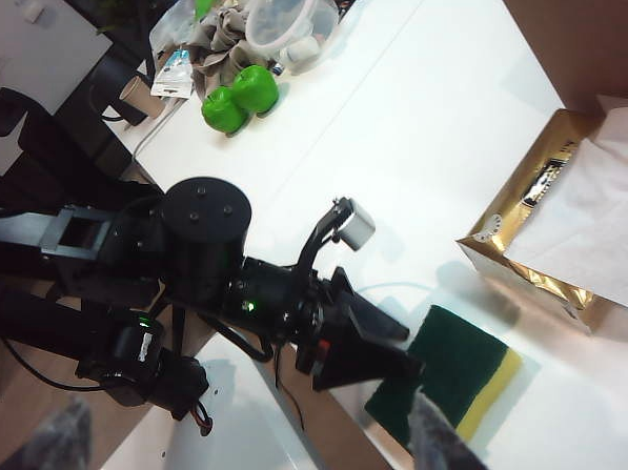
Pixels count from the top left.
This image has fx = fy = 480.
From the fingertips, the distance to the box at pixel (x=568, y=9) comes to 12 inches.
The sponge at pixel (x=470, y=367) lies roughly 11 inches from the fingertips.
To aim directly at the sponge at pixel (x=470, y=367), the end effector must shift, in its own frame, down.
